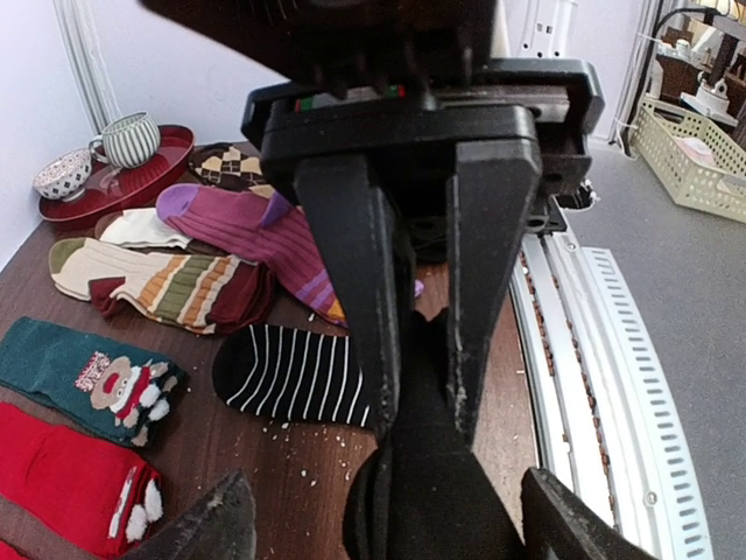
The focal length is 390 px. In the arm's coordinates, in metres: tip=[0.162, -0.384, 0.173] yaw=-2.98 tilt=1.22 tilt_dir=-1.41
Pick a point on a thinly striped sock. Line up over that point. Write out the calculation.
Thinly striped sock: at (275, 372)
Where the gripper would land: (387, 491)
Error right in the image ≈ -0.092 m
Error up in the image ≈ 0.136 m
Image right, in the arm's axes = (cos(yaw), sin(yaw)) = (cos(-2.98), sin(-2.98)) = (-0.987, -0.161)
Image up, in the arm's axes = (-sin(yaw), cos(yaw)) = (0.161, -0.987)
Move = error right * image right + error up * image up = -0.092 * (-0.987, -0.161) + 0.136 * (0.161, -0.987) = (0.113, -0.119) m
New position = tip + move = (0.162, -0.384) + (0.113, -0.119) = (0.275, -0.503) m
Distance to move = sqrt(0.113^2 + (-0.119)^2) = 0.164 m
Lined up before moving (within 0.02 m)? 0.164 >= 0.02, so no
